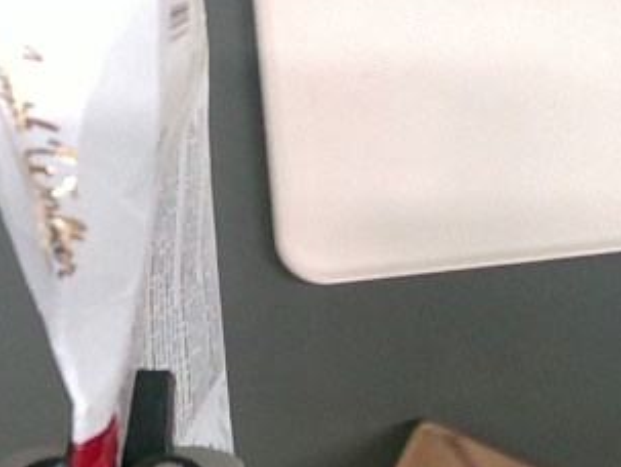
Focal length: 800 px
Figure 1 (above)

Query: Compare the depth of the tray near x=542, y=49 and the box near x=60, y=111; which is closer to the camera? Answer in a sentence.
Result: Looking at the tray near x=542, y=49 and the box near x=60, y=111, the camera sits closer to the box.
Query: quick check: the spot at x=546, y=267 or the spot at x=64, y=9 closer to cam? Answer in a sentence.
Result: Between the spot at x=546, y=267 and the spot at x=64, y=9, the lens is nearest to the spot at x=64, y=9.
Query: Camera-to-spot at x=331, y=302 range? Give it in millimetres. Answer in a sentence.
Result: Seen from the camera, the spot at x=331, y=302 lies at a depth of 567 mm.
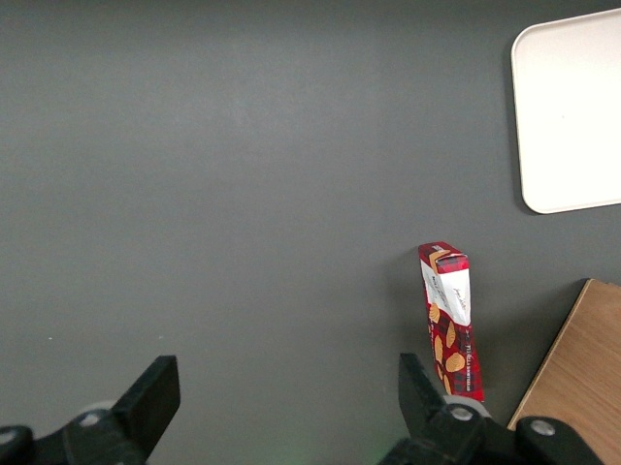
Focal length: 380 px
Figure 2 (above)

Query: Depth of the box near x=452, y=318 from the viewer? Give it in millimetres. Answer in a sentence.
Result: The box near x=452, y=318 appears at a camera distance of 512 mm.
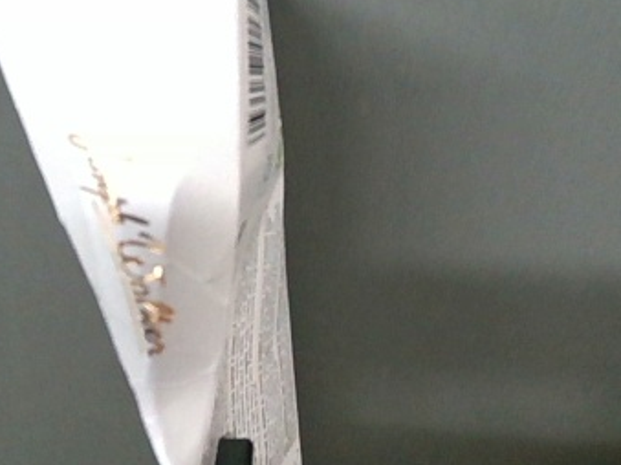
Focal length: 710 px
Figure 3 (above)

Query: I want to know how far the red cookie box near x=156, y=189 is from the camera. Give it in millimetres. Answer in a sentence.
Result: The red cookie box near x=156, y=189 is at a depth of 102 mm.
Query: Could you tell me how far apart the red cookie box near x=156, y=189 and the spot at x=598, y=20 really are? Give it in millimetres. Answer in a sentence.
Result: A string stretched from the red cookie box near x=156, y=189 to the spot at x=598, y=20 would measure 152 mm.
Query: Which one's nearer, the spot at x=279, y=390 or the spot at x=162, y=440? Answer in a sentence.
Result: From the camera's viewpoint, the closer of the spot at x=279, y=390 and the spot at x=162, y=440 is the spot at x=162, y=440.
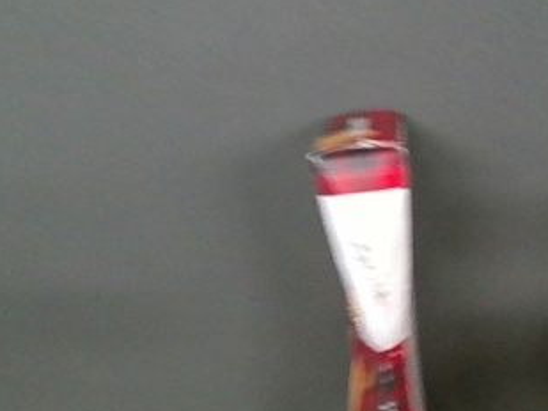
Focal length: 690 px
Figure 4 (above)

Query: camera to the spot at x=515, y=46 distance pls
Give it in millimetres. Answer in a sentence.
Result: From where the picture was taken, the spot at x=515, y=46 is about 358 mm away.
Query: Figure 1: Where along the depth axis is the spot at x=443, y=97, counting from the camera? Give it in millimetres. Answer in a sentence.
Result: The spot at x=443, y=97 has a depth from the camera of 547 mm.
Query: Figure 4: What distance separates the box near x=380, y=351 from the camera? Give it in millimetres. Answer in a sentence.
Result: From the look of it, the box near x=380, y=351 is 307 mm from the camera.
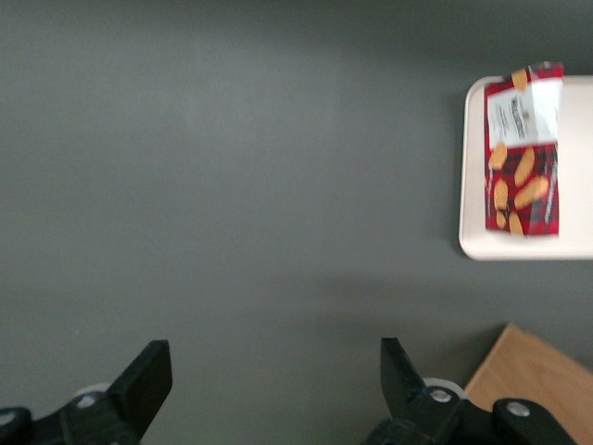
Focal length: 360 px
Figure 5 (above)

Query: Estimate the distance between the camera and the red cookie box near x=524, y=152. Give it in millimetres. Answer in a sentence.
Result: From the lens, the red cookie box near x=524, y=152 is about 465 mm away.
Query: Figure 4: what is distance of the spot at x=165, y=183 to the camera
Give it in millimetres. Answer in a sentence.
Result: Measured from the camera, the spot at x=165, y=183 is 417 mm away.
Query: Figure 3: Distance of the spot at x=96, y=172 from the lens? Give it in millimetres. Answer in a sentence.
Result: The camera sees the spot at x=96, y=172 at a depth of 100 mm.
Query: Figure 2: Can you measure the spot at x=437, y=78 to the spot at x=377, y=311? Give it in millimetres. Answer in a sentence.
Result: Going straight from the spot at x=437, y=78 to the spot at x=377, y=311 covers 367 mm.
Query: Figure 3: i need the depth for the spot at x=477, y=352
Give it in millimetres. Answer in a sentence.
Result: The z-distance from the camera to the spot at x=477, y=352 is 223 mm.
